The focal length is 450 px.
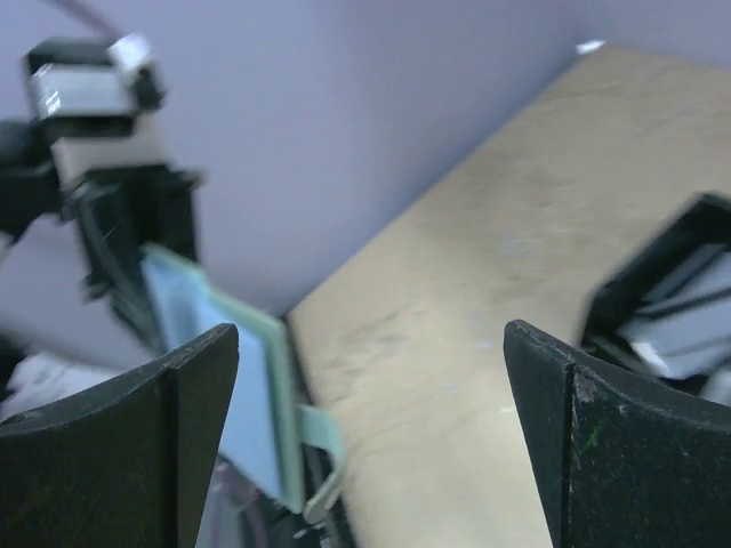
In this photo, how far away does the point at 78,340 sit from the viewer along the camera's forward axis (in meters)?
0.778

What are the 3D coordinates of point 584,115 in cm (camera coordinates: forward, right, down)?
(66.2, 31.4, -24.5)

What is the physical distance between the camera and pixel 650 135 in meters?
0.571

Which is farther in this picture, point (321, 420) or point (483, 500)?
point (483, 500)

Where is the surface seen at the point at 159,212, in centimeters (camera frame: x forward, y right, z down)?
(27.3, -13.1, -4.1)

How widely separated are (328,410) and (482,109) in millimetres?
563

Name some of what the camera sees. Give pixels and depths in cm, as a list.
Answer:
- holder (254, 405): 20.3 cm
- black bin (674, 297): 42.8 cm

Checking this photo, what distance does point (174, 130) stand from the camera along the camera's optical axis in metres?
0.640

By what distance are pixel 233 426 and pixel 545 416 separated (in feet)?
0.537

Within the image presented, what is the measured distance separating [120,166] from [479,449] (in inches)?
16.62

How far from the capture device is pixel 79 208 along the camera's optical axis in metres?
0.259

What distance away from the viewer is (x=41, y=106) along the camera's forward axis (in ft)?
0.765

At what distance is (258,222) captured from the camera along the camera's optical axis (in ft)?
2.498

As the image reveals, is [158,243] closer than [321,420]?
No

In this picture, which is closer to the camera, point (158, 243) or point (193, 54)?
point (158, 243)

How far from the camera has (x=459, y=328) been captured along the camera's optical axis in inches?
22.95

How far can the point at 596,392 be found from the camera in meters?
0.087

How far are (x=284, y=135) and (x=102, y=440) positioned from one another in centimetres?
67.6
